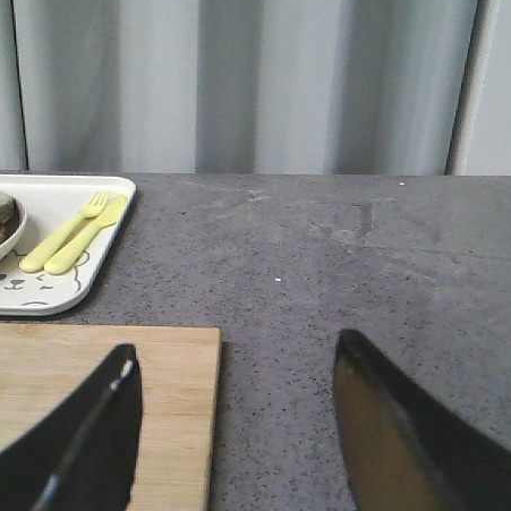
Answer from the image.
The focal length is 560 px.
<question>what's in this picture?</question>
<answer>A dark speckled tabletop with a light wooden board at the lower left, a white tray holding yellow utensils and a partly visible bowl behind it, a grey curtain-like backdrop, and two blurry dark gripper fingers in front.</answer>
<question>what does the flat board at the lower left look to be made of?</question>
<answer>It looks like light-coloured wood.</answer>
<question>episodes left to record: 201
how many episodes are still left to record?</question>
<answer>There are 201 episodes left to record.</answer>
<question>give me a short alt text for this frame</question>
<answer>Wrist camera view of a dark tabletop with a board and a tray on the left.</answer>
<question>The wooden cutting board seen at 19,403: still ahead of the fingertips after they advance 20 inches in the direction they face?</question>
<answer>No.</answer>
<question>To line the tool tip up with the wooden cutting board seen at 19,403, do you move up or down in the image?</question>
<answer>Down.</answer>
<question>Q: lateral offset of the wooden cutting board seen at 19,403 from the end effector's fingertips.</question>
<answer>5 inches to the left.</answer>
